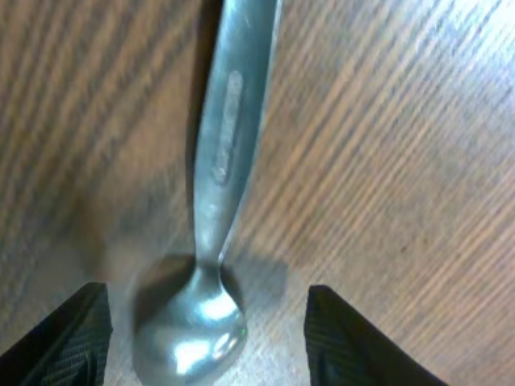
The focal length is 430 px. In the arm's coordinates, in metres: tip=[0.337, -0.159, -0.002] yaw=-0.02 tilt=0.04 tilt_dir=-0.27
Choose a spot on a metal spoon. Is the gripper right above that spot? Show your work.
Metal spoon: at (189, 339)
Where the gripper would land: (200, 288)
Gap right in the picture: about -0.003 m
Gap up in the picture: about -0.014 m
Picture right, in the arm's axes = (cos(yaw), sin(yaw)) = (cos(-0.02), sin(-0.02)) = (1.000, -0.020)
Picture up, in the arm's axes = (-sin(yaw), cos(yaw)) = (0.020, 1.000)
Move = gap right * picture right + gap up * picture up = -0.003 * (1.000, -0.020) + (-0.014) * (0.020, 1.000) = (-0.003, -0.014) m
Goal = tip + move = (0.337, -0.159) + (-0.003, -0.014) = (0.334, -0.173) m
Length of the move = sqrt((-0.003)^2 + (-0.014)^2) = 0.014 m
Lined up (within 0.02 m)? 0.014 < 0.02, so yes
